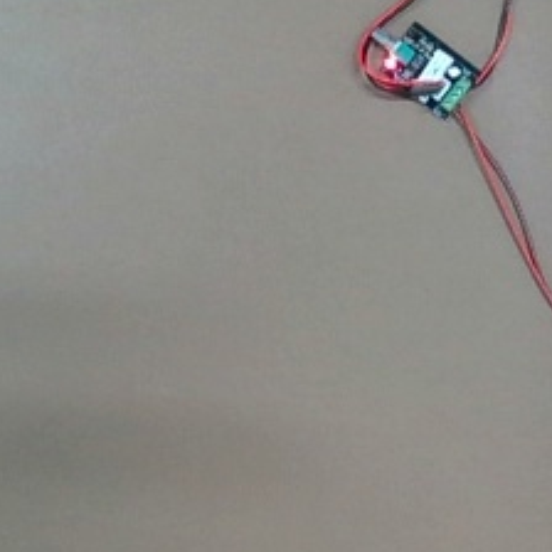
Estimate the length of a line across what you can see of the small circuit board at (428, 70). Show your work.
Actual size ≈ 5.0 cm
Edge pixels: (395, 45), (464, 97)
Size in pixels = √((464 - 395)² + (97 - 45)²) = 86 px
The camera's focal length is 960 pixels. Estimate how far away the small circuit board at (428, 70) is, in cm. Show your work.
Distance = focal length · actual size / size in pixels = 960 · 5.0 / 86 = 55.8 cm
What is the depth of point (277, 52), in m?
0.56
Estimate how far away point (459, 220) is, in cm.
57.6
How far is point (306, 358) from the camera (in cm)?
58.7
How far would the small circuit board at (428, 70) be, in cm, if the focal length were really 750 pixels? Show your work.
Distance = focal length · actual size / size in pixels = 750 · 5.0 / 86 = 43.6 cm
